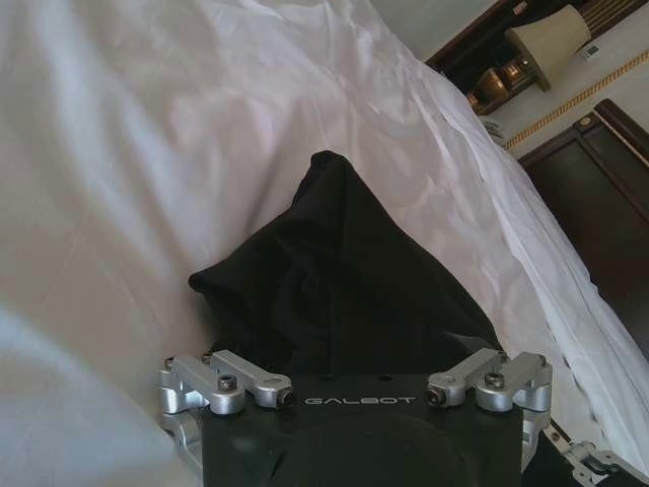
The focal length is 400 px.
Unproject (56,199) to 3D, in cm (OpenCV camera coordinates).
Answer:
(-10.2, -1.9, 15.1)

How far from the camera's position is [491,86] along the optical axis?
7.992 feet

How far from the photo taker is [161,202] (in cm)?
19.2

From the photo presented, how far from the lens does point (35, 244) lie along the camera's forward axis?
139mm

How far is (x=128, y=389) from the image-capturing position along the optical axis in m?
0.15

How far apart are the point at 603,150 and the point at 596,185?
7.65 inches

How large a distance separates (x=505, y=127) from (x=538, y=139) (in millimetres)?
292

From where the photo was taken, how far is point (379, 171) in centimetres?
40.4

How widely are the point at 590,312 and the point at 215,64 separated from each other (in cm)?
91.5

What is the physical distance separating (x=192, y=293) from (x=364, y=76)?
534 millimetres

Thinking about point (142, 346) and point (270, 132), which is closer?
point (142, 346)

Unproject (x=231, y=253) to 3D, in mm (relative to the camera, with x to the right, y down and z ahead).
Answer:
(-51, 2, 216)

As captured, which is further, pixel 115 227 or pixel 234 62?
pixel 234 62

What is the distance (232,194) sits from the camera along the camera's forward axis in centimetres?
22.8

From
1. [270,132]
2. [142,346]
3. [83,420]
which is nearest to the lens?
[83,420]

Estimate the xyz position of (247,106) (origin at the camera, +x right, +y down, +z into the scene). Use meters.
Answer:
(-0.054, -0.099, 0.276)

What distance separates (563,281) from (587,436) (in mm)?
388

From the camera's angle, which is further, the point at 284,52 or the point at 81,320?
the point at 284,52

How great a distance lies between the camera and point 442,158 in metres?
0.81

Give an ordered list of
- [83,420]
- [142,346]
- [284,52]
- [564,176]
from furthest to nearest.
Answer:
[564,176], [284,52], [142,346], [83,420]

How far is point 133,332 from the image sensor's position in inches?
6.15

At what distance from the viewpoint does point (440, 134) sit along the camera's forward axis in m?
0.91
